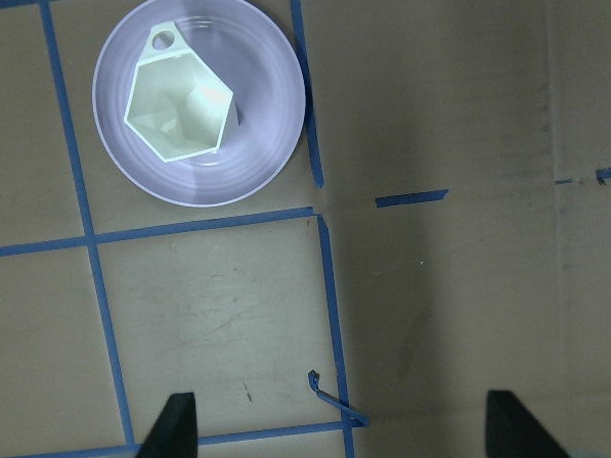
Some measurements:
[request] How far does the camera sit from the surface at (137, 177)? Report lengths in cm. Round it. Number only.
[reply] 46
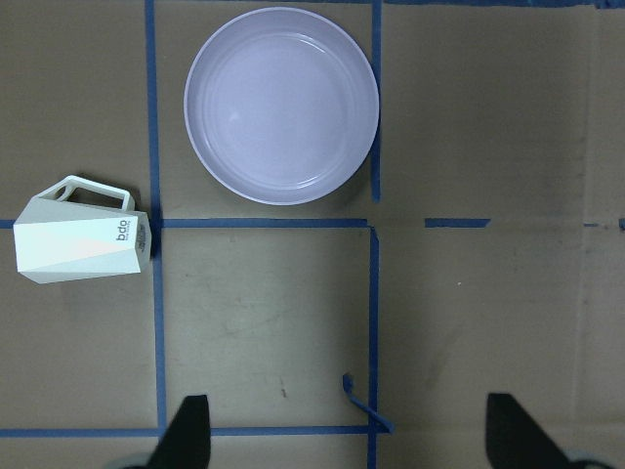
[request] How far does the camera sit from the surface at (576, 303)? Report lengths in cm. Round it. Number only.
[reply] 52
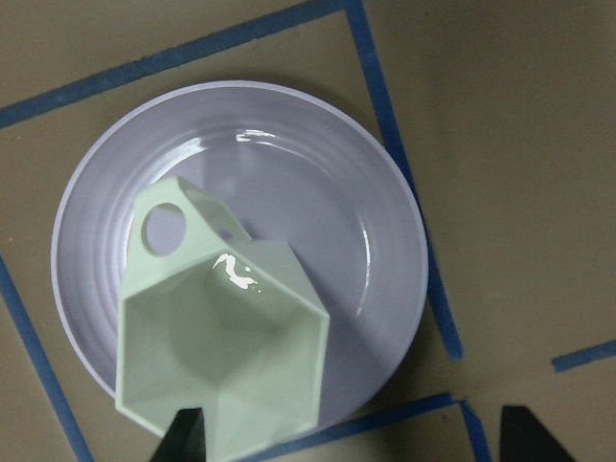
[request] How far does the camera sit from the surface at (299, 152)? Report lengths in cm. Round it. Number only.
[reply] 26
